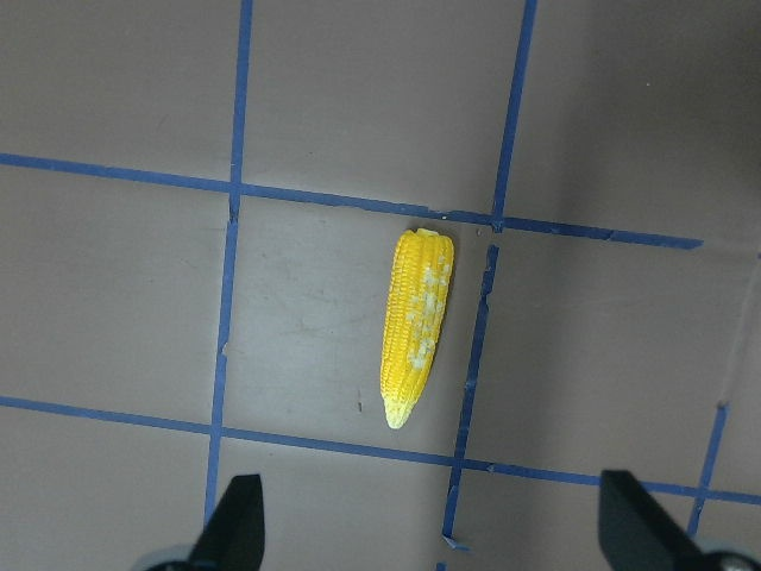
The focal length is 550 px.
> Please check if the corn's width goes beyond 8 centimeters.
No.
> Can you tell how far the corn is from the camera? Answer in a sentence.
The image puts the corn at a depth of 46.1 centimeters.
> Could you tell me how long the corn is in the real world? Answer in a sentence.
Lengthwise, the corn comes in at around 18.3 centimeters.
